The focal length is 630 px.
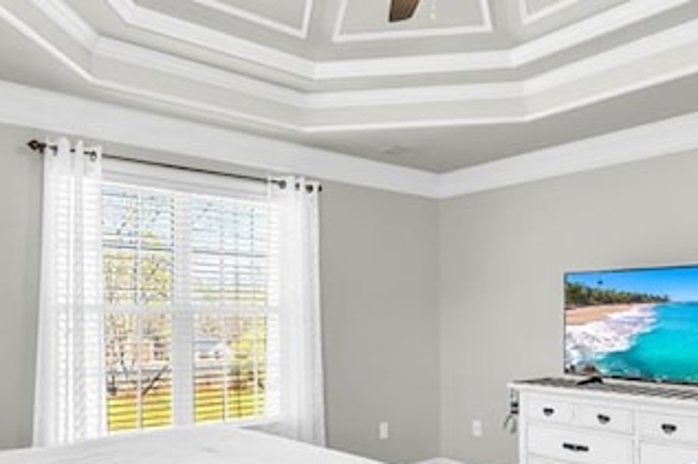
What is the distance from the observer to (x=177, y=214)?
12.3 feet

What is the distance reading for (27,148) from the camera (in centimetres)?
322

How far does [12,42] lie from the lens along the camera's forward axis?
2733 millimetres

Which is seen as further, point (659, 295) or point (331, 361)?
point (331, 361)

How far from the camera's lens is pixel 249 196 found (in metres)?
4.07

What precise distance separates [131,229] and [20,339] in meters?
0.85

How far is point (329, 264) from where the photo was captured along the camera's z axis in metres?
4.48

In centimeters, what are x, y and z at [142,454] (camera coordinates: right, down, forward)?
(-77, 82, 218)

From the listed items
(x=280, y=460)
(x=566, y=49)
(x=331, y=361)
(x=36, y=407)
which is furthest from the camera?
(x=331, y=361)

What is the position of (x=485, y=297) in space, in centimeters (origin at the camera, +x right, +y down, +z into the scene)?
(103, 53, 490)

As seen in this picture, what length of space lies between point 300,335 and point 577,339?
176 centimetres

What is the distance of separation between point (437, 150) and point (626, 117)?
119cm

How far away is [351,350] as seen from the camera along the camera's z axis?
4.53m

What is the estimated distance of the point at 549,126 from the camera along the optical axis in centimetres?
407

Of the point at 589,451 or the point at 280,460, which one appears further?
the point at 589,451

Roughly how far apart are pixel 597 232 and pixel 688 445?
1.53 metres

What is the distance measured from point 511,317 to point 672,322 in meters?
1.24

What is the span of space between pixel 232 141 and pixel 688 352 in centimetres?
290

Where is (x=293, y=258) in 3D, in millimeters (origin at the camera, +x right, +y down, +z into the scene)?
(-378, 190, 4168)

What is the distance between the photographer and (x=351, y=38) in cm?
356

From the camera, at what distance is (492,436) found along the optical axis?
4.72m

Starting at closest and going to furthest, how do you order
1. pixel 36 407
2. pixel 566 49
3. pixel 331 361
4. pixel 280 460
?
pixel 280 460, pixel 36 407, pixel 566 49, pixel 331 361

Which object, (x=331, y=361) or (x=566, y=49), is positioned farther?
(x=331, y=361)
